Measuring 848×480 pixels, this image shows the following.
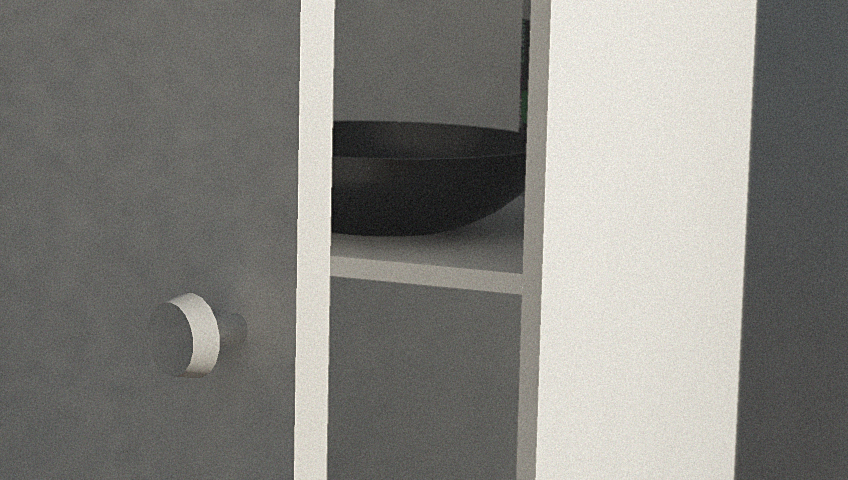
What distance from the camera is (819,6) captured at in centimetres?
201.8

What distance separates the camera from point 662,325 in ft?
3.147

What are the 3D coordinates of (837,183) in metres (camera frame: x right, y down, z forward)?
(0.379, -0.052, 1.992)

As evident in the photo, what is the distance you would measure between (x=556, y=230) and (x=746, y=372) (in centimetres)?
141.0

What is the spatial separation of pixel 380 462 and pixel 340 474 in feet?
0.084

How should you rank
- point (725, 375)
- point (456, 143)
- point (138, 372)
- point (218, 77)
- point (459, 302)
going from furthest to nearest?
1. point (459, 302)
2. point (725, 375)
3. point (456, 143)
4. point (138, 372)
5. point (218, 77)

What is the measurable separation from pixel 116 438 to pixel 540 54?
206 millimetres

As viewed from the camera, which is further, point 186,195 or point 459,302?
point 459,302

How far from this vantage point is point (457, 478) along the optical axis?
3.820ft

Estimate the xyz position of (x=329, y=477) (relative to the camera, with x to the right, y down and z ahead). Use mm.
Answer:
(-52, 130, 1194)

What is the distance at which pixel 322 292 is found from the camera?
69.9cm

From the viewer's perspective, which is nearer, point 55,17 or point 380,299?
point 55,17

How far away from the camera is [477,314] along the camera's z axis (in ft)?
3.762

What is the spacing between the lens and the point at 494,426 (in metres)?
1.152

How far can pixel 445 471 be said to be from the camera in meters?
1.167

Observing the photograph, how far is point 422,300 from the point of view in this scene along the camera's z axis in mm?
1158

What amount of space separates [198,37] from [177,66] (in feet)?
0.050
